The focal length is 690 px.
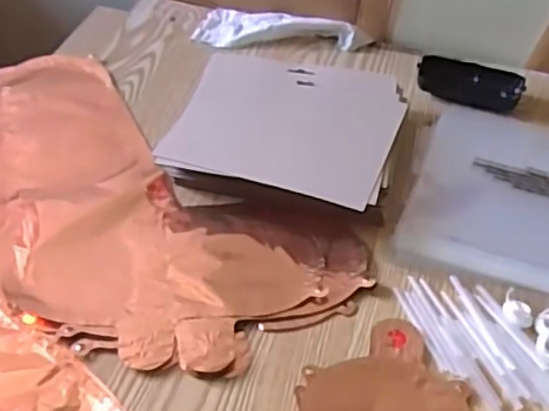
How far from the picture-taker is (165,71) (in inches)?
30.35

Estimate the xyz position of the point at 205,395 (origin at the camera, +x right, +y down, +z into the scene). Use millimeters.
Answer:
(-48, 132, 478)

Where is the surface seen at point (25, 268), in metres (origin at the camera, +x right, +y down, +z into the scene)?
(-0.202, 0.051, 0.554)

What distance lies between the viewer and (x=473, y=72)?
74.9 centimetres

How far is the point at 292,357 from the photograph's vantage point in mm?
500

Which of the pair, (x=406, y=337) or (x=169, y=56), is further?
(x=169, y=56)

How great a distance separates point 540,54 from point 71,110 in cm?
52.0

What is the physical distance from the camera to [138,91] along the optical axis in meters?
0.741

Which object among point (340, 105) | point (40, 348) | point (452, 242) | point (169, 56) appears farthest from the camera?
point (169, 56)

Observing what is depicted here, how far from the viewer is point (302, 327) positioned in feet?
1.705

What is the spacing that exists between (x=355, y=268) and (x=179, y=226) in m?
0.156

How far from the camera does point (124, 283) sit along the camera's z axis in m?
0.540

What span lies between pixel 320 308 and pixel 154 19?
0.476 meters

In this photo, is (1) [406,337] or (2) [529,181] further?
(2) [529,181]

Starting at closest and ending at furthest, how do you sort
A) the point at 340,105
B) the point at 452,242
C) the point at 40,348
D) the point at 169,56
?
the point at 40,348, the point at 452,242, the point at 340,105, the point at 169,56

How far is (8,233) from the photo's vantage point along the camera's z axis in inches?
22.82

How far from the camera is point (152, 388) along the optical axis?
1.576 ft

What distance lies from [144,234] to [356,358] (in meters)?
0.211

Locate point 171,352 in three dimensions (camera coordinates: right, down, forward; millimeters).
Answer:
(-75, 107, 496)

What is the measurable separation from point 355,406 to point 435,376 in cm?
6.4

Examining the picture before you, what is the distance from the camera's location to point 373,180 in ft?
1.950

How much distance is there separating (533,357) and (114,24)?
612 millimetres
